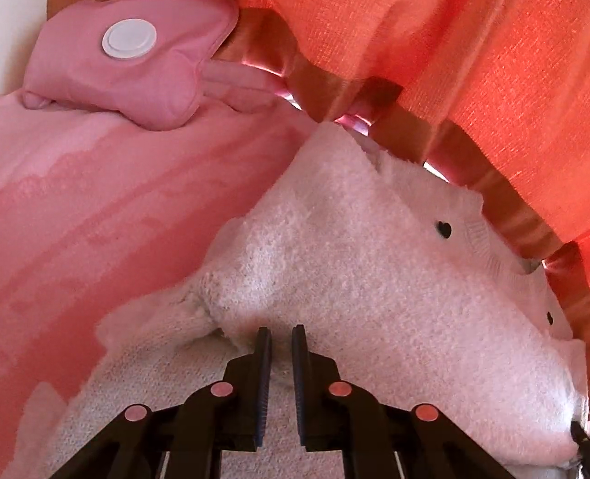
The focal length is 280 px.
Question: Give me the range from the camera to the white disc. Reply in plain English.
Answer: 17.7 centimetres.

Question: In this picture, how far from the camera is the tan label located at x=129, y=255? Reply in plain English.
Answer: This photo doesn't show any tan label.

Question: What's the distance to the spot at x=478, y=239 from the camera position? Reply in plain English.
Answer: The depth is 25.6 centimetres.

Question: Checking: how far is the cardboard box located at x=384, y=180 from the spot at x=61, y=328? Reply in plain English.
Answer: I can't see the cardboard box here.

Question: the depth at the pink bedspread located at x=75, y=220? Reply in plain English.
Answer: Depth: 13.4 centimetres.

